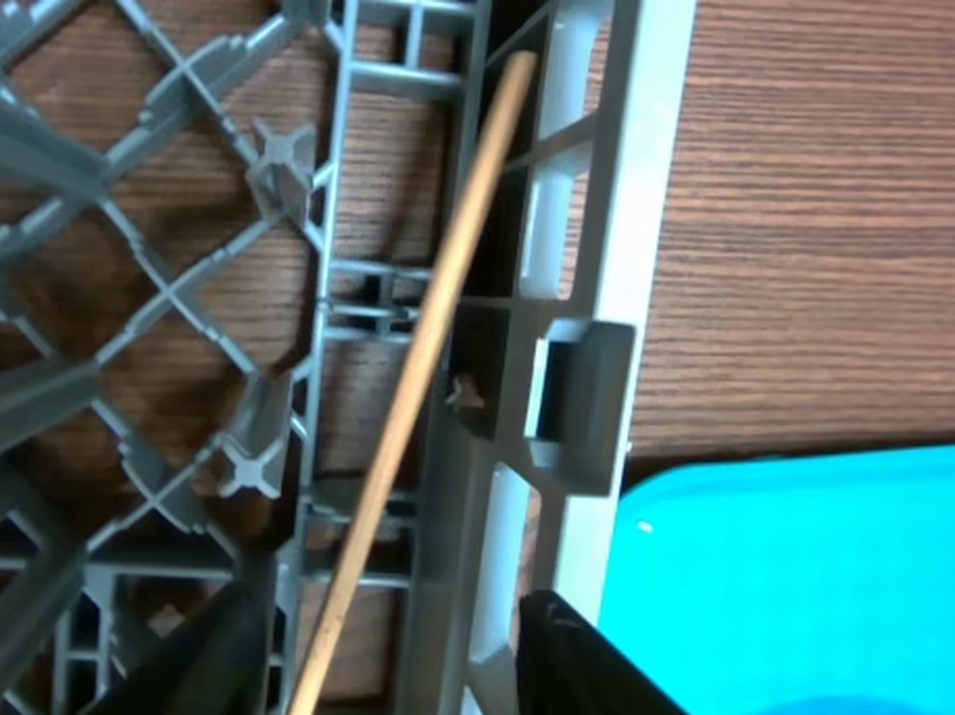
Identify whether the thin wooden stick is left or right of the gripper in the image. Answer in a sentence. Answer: In the photo, the thin wooden stick is found to the right of the gripper.
